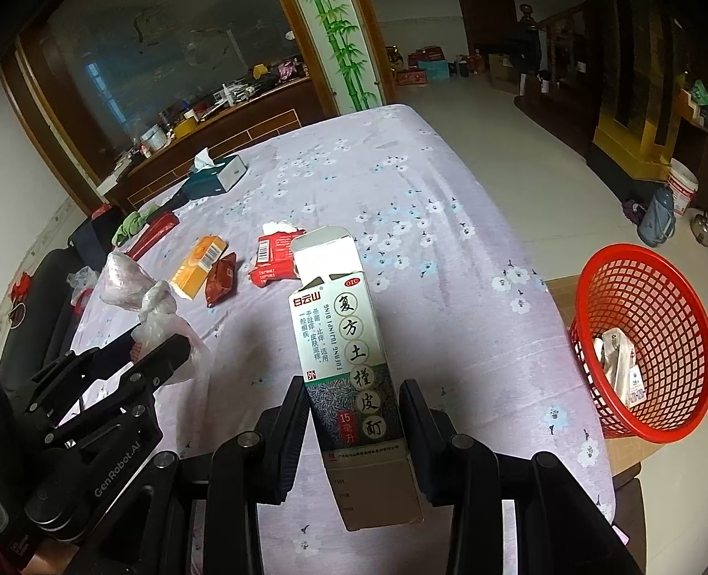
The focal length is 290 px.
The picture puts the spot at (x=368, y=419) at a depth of 0.099 m.
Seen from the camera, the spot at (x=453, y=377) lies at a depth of 0.217 m.
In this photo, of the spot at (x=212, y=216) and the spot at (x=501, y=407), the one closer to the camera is the spot at (x=501, y=407).
